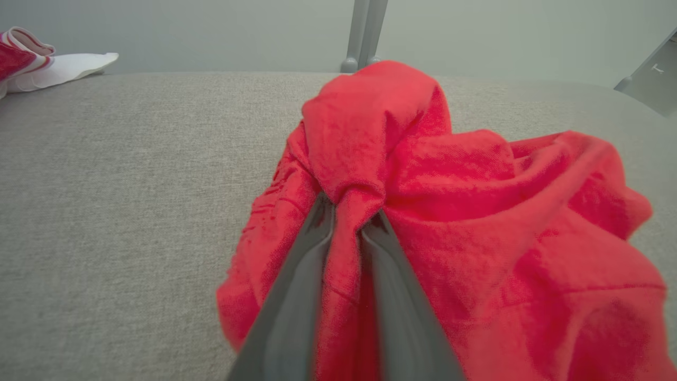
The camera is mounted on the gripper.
The actual distance between point [205, 104] and point [249, 39] is close to 373 millimetres.
The picture puts point [57, 109] at a depth of 190 millimetres.
The camera sees point [205, 104] at a depth of 213 millimetres.
